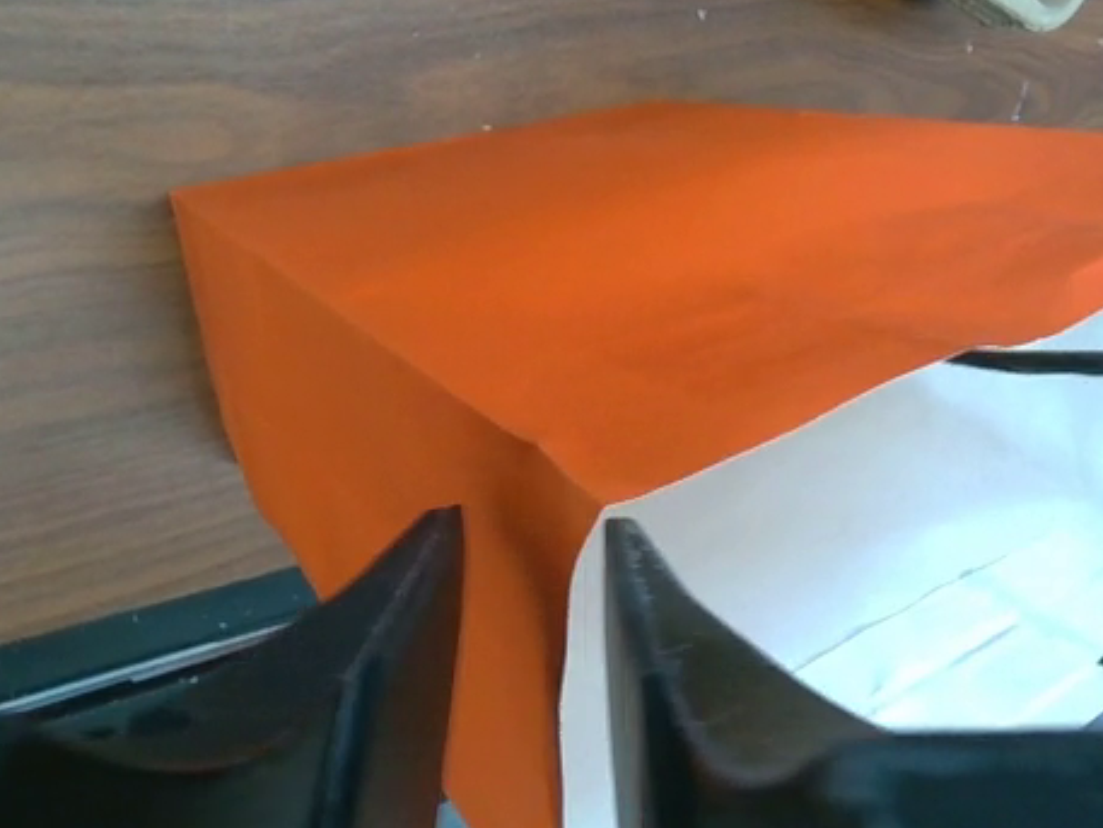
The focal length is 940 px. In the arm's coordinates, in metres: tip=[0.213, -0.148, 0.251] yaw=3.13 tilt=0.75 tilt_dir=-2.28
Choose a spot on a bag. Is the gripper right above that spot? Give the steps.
Bag: pixel (672, 317)
Where the gripper would land: (530, 517)
Error right in the picture ≈ 0.041 m
Error up in the picture ≈ 0.022 m
Picture right, in the arm's axes = (cos(yaw), sin(yaw)) = (cos(3.13), sin(3.13)) = (-1.000, 0.012)
Picture up, in the arm's axes = (-sin(yaw), cos(yaw)) = (-0.012, -1.000)
Move = error right × picture right + error up × picture up = 0.041 × (-1.000, 0.012) + 0.022 × (-0.012, -1.000) = (-0.041, -0.022) m
Target = tip + move = (0.213, -0.148) + (-0.041, -0.022) = (0.172, -0.170) m
Distance to move = √((-0.041)² + (-0.022)²) = 0.047 m
Lined up (within 0.02 m)? 0.047 ≥ 0.02, so no
